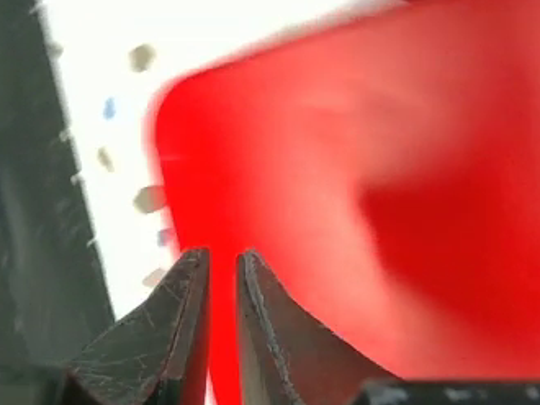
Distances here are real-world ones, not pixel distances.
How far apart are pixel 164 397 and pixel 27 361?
32.4 centimetres

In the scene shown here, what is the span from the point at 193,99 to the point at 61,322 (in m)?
0.181

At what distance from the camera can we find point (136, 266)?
33.0cm

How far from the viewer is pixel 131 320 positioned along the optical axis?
0.324 ft

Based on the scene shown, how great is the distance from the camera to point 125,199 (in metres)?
0.326

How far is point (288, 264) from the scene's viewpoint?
0.732ft

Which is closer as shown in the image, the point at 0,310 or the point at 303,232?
the point at 303,232

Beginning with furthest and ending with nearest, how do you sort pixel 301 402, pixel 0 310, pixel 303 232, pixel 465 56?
pixel 0 310, pixel 303 232, pixel 465 56, pixel 301 402

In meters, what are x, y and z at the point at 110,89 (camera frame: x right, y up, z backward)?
(-0.080, 0.057, -0.318)

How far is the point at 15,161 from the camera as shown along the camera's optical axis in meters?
0.343

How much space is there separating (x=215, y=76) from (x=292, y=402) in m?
0.173

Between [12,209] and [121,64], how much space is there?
10.7cm

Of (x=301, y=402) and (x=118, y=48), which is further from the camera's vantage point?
(x=118, y=48)

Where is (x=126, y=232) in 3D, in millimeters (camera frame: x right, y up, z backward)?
(-74, -15, -329)

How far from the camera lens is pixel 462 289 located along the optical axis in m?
0.206

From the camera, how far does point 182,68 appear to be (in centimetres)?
30.2

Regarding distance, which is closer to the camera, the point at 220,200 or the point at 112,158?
the point at 220,200

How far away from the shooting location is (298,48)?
0.701 ft

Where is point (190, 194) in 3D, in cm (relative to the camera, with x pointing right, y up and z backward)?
(-2.9, 0.3, -23.4)

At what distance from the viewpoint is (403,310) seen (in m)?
0.213

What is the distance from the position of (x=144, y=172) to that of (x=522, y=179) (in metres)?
0.185

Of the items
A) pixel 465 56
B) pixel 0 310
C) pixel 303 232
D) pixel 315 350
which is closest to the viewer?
pixel 315 350

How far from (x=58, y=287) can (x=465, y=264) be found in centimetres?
22.9
